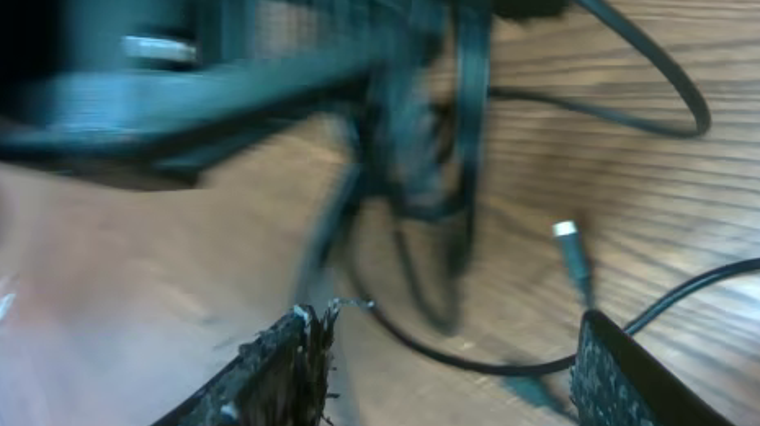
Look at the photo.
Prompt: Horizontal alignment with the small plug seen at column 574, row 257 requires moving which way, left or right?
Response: right

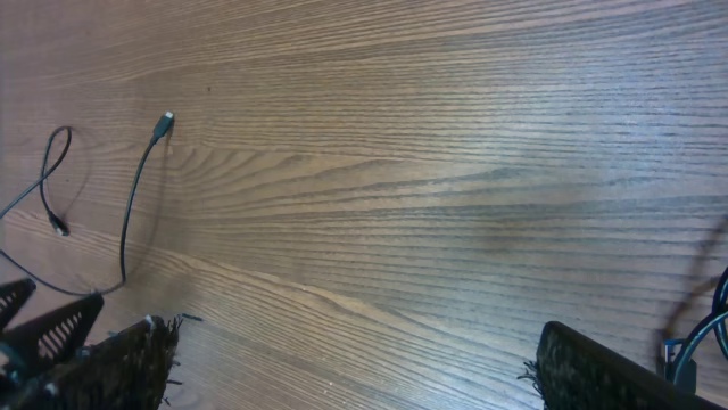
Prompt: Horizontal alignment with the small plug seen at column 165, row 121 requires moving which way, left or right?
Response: left

